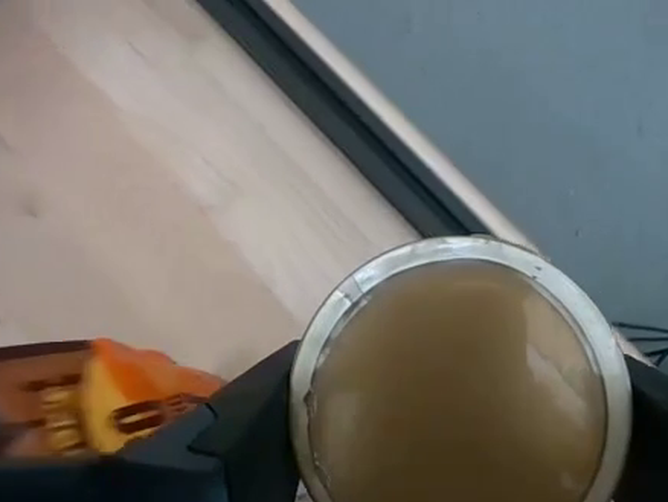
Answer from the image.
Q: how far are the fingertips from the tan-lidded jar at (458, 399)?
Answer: 1.1 inches
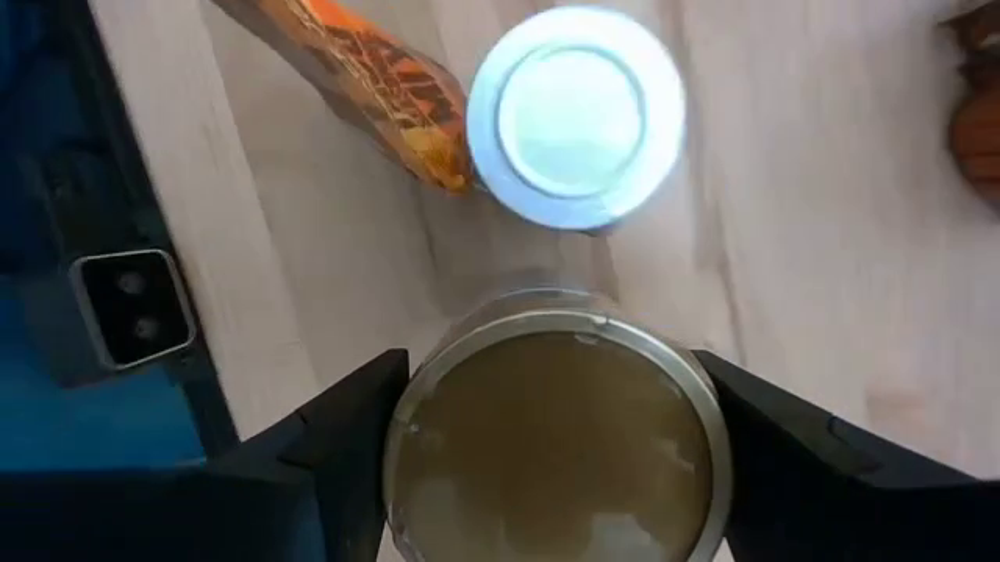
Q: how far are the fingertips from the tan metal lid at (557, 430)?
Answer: 1.2 inches
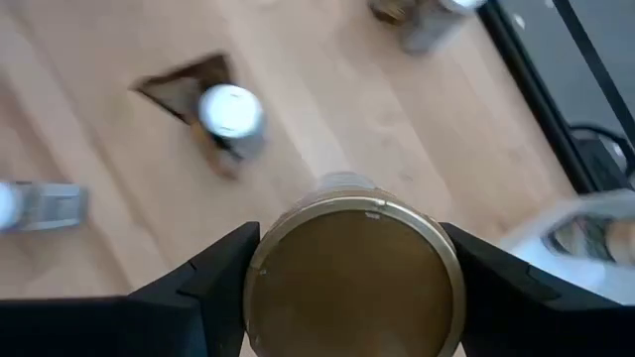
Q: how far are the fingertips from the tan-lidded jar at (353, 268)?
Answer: 1.3 inches
